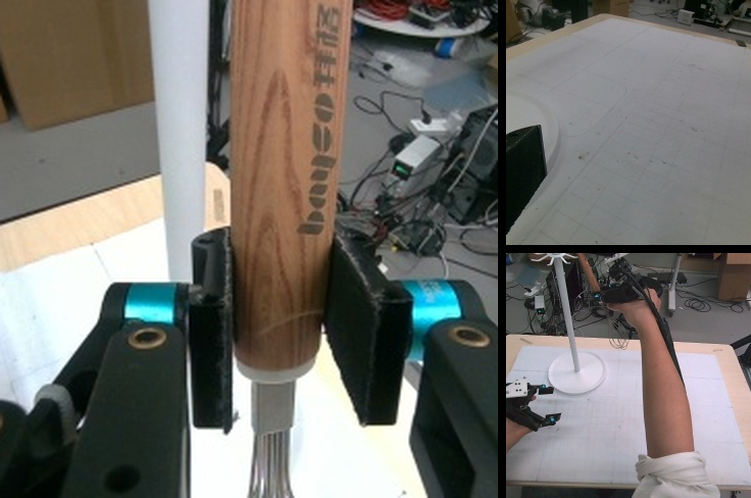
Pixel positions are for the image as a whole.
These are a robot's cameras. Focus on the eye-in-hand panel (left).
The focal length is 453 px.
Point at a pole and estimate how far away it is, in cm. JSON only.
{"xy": [177, 133], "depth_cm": 17.1}
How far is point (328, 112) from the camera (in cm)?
8.4
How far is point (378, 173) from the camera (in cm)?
169.8
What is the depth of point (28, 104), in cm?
167.1
